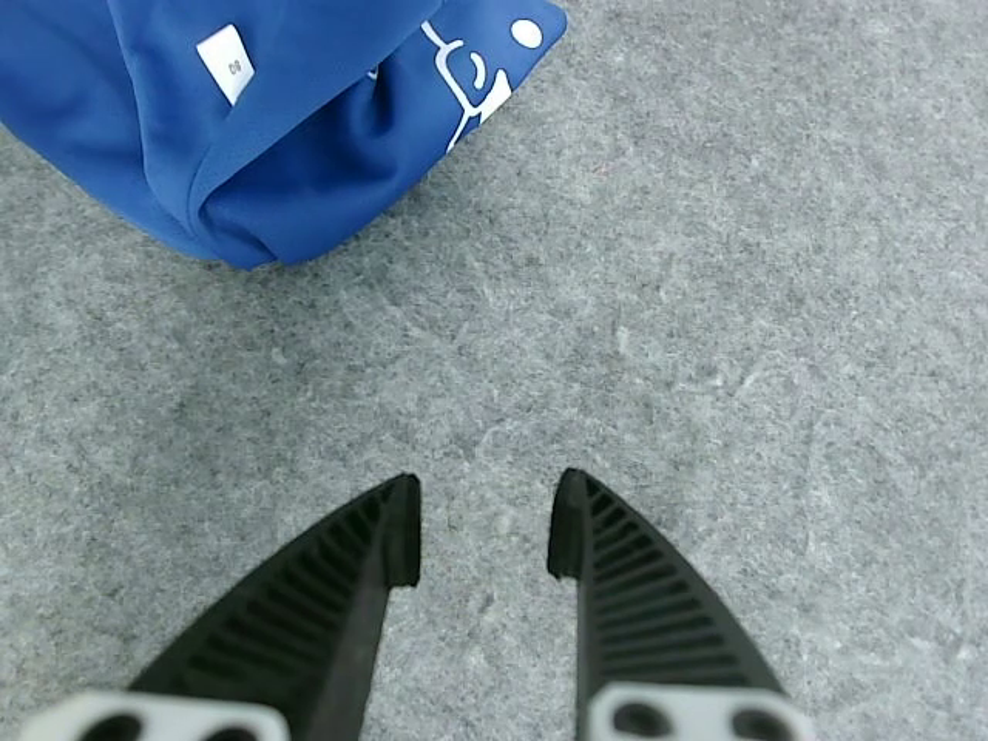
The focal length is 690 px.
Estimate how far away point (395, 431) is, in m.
0.234
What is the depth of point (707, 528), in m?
0.243
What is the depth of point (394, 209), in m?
0.247
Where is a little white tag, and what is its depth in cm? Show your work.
Position in the image: (226, 59)
Opposite edges: (213, 34), (243, 87)
Size in the image = sqrt((243 - 213)^2 + (87 - 34)^2) = 61 px
Physical size: about 1.6 cm
Depth = focal length * physical size / size in the image = 690 * 1.6 / 61 = 18.1 cm
